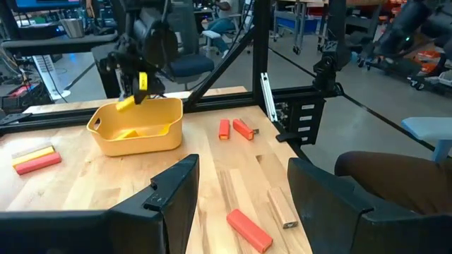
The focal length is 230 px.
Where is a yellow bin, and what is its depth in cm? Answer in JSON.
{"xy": [142, 130], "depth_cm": 60.6}
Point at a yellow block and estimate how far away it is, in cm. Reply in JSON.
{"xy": [41, 152], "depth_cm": 51.5}
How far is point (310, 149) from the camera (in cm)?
193.0
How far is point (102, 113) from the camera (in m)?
0.560
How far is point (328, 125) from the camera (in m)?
2.246
